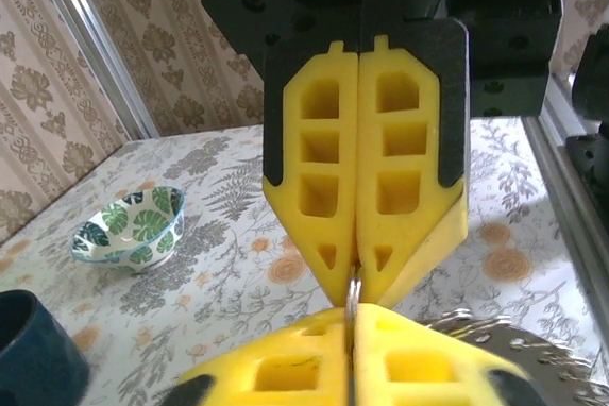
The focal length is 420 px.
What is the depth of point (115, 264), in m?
0.402
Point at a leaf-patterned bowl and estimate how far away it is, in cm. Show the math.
Position in the image: (135, 233)
Edge pixels: (78, 230), (183, 230)
Size in the image = 183 - 78 = 105 px
Physical size ≈ 11.8 cm
Distance from the camera = focal length · physical size / size in the image = 420 · 11.8 / 105 = 47.2 cm
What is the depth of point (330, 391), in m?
0.060
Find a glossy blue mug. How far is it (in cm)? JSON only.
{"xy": [44, 367], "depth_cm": 29.9}
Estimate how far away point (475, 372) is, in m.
0.063
